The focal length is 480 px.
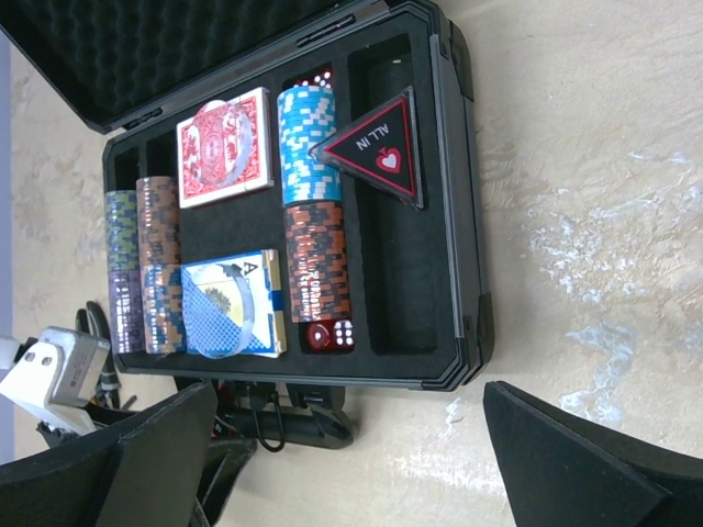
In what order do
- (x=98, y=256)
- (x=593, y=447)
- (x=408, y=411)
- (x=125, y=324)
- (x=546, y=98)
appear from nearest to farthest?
(x=593, y=447)
(x=546, y=98)
(x=408, y=411)
(x=125, y=324)
(x=98, y=256)

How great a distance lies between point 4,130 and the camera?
697mm

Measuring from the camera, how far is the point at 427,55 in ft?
0.816

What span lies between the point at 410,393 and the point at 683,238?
17.7cm

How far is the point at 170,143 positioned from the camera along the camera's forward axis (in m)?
0.389

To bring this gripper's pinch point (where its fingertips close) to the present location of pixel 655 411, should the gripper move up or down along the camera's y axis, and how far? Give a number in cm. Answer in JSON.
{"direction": "down", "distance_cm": 3.5}

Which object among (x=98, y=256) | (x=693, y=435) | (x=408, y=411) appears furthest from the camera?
(x=98, y=256)

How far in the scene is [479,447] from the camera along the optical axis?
0.931ft

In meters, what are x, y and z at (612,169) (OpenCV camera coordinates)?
(0.135, -0.048, 0.244)

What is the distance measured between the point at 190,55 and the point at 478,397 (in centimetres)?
31.5

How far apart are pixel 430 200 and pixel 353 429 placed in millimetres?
170

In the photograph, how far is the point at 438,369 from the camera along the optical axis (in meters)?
0.244

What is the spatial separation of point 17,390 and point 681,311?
0.363m

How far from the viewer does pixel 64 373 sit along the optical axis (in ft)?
0.919

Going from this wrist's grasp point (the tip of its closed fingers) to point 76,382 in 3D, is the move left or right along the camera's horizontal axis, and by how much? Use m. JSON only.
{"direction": "left", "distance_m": 0.167}

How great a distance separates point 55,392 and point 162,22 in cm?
26.3

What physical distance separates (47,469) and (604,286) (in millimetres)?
250

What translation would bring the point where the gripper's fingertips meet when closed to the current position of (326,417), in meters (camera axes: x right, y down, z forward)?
(-0.016, 0.065, 0.170)

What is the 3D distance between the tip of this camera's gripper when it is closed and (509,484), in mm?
52

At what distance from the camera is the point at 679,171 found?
227 mm

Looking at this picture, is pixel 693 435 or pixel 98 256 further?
pixel 98 256

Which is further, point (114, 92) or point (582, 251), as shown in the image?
point (114, 92)

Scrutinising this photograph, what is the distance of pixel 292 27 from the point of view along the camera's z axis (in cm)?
30.7

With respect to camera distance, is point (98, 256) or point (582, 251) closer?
point (582, 251)

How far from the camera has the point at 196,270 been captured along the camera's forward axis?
0.337 meters

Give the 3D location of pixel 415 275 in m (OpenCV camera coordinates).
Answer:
(0.037, 0.007, 0.276)

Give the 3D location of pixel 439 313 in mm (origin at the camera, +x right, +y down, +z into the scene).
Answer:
(46, 26, 245)
